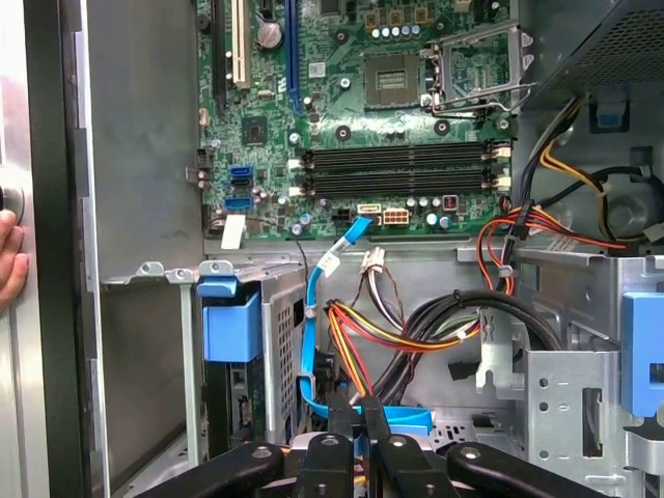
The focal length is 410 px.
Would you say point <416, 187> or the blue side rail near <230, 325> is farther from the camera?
point <416, 187>

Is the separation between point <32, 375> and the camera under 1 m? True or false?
true

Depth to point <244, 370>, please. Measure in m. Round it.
0.20 m

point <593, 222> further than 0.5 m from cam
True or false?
false

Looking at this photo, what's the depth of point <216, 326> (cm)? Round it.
19 cm

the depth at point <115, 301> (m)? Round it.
0.24 m

